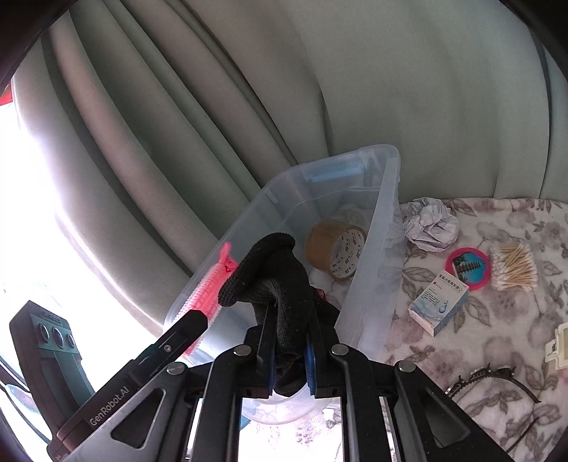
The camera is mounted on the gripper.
**Check whether the distance from the camera to the spot at <338, 304> is below 17 in. Reply YES or NO.**
YES

**closest to cam between the spot at <317, 178> and the spot at <171, 349>?**
spot at <171, 349>

**Please tell me the depth of the spot at <151, 222> as seen from the camera. Use inches. Digits only.**
8.6

**How far into the scene is the spot at <392, 86>, counting from the camera? Use inches. Digits only.**
8.0

**Please verify whether the lens is less than 2 in from the spot at <270, 289>. Reply YES or NO.**
NO

**What's the distance from my viewpoint to the spot at <308, 402>? Use inches. Digits only.**
3.3

